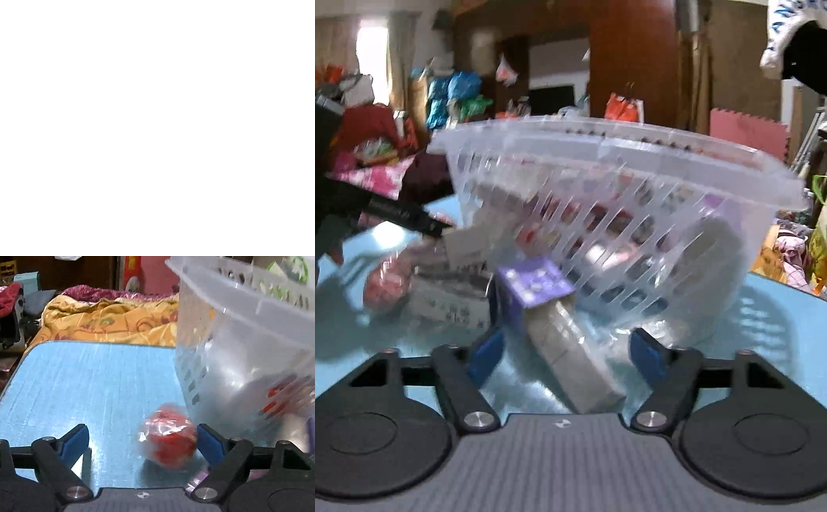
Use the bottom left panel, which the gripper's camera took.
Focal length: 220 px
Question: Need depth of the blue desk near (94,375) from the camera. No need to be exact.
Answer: 22 centimeters

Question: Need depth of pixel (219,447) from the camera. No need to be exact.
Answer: 11 centimeters

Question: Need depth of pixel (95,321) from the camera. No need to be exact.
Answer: 84 centimeters

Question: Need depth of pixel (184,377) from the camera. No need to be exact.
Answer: 22 centimeters

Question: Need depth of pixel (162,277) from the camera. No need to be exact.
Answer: 244 centimeters

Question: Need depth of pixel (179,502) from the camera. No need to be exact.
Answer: 6 centimeters

